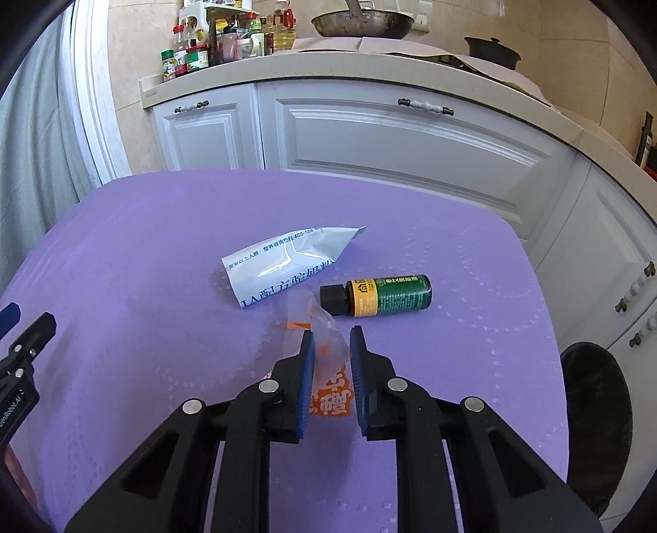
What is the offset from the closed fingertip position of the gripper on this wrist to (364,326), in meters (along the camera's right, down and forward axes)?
(0.019, -0.005, 0.025)

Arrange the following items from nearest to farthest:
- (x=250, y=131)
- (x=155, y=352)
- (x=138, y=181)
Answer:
(x=155, y=352)
(x=138, y=181)
(x=250, y=131)

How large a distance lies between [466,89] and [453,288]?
17.71 inches

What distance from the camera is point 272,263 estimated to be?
15.8 centimetres

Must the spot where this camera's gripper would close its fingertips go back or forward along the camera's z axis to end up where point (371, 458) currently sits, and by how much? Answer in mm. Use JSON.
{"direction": "back", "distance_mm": 30}

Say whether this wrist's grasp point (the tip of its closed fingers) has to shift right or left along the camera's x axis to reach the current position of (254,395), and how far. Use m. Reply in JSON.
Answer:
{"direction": "left", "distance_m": 0.026}

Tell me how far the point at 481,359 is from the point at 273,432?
134mm

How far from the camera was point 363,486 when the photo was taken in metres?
0.09

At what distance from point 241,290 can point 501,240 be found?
251 millimetres

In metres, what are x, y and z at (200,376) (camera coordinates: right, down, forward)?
(-0.078, 0.059, 0.126)

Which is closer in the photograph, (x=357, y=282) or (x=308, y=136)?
(x=357, y=282)

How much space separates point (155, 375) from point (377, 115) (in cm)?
57.1

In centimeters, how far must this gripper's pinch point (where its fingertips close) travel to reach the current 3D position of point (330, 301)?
3.0

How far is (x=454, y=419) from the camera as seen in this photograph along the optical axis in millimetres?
64

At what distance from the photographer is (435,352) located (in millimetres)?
140

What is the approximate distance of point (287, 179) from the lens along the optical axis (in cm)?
28.8

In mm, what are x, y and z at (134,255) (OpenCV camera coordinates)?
(-199, -21, 196)

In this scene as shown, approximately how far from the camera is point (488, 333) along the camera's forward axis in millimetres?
148

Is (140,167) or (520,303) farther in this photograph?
(140,167)

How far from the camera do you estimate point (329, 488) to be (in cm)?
8.8

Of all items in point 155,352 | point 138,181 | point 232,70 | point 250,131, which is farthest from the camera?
point 250,131

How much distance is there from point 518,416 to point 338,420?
4.43 inches

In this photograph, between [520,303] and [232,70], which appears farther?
[232,70]

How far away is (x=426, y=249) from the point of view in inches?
8.08

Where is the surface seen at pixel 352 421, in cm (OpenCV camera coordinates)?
(1.1, 7.4, 11.4)

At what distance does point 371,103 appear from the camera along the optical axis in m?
0.44

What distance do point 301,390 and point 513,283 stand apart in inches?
7.90
